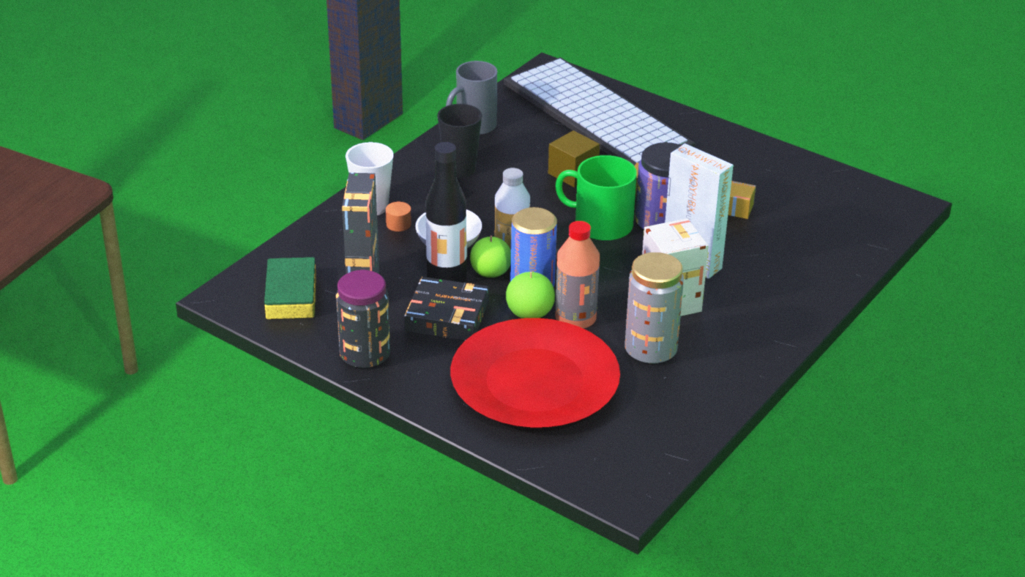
### Looking at this photo, what's the depth of the surface at (346, 171)? Tell me briefly.
Somewhere near 4.24 m.

### Please compute the straight-line distance between the bottle at (446, 220) and the cup at (462, 134). Tell me briefly.
Roughly 0.29 m.

### So how far away from us is the box at (446, 308) in this picture? Tell me briefly.
2.48 m, roughly.

### Estimate the camera's range to the bottle at (446, 220). Tell me briefly.
2.49 m or so.

### how far away is the surface at (517, 340) from the camera in this shot
Tell me briefly.
It's about 2.46 m away.

### Pick the farther one: the surface at (251, 329) or the surface at (402, 509). Tell me briefly.
The surface at (402, 509) lies farther out.

### Compute the norm of the vector from the box at (446, 308) to the cylinder at (398, 216). Tell me briefly.
approx 0.25 m

